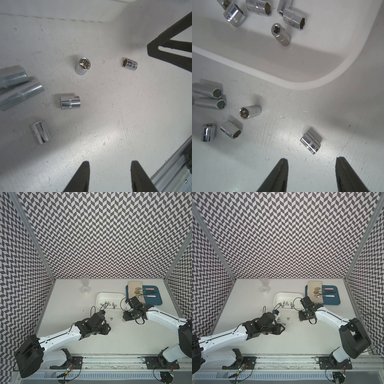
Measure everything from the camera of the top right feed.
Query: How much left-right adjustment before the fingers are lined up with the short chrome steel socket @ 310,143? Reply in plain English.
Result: 0.3 in right, roughly.
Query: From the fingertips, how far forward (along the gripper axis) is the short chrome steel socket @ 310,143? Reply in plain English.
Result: Something like 1.9 in.
